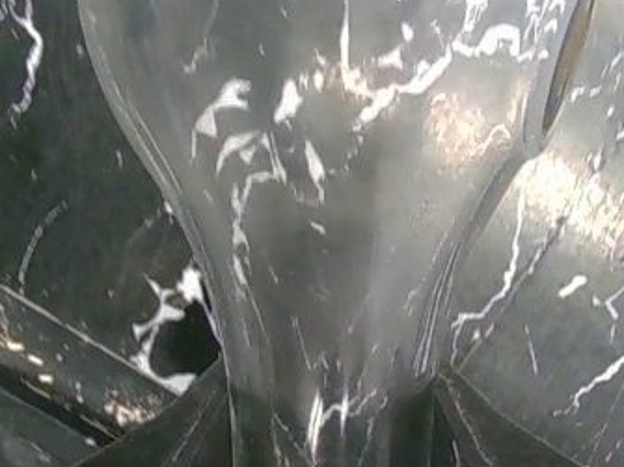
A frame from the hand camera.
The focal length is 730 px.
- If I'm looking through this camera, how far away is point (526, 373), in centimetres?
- approximately 21.5 cm
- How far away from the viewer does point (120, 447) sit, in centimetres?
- approximately 9.6 cm
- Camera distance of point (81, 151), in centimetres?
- approximately 21.2 cm
